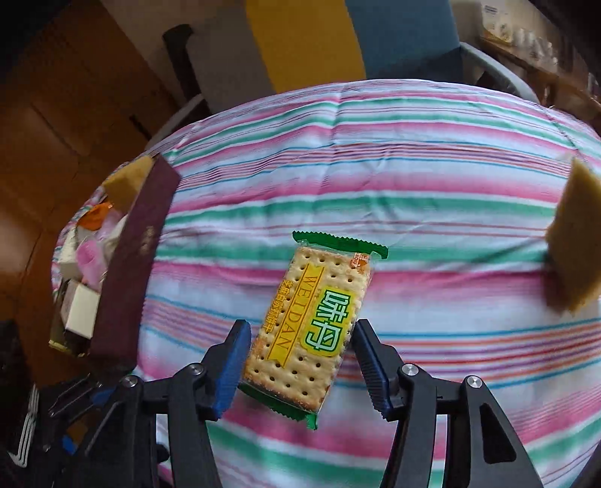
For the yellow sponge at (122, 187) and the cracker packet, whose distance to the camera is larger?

the yellow sponge

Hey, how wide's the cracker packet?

approximately 1.9 in

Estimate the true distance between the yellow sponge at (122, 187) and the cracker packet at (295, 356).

approximately 11.2 in

